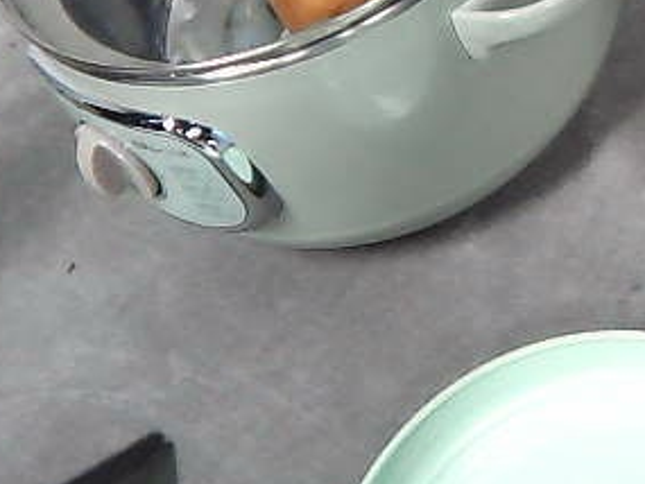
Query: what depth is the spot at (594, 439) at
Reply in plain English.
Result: From the viewpoint of this photo, the spot at (594, 439) is 36.5 centimeters away.
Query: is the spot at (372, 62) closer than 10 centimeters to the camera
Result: no
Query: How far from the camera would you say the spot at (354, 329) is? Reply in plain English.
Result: The estimated depth of the spot at (354, 329) from the camera is 44.3 centimeters.
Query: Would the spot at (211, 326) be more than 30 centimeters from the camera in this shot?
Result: yes
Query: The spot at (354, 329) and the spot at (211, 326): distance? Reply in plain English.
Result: The straight-line distance between the spot at (354, 329) and the spot at (211, 326) is 7.0 centimeters.
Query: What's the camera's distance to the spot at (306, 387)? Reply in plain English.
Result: From the viewpoint of this photo, the spot at (306, 387) is 43.8 centimeters away.
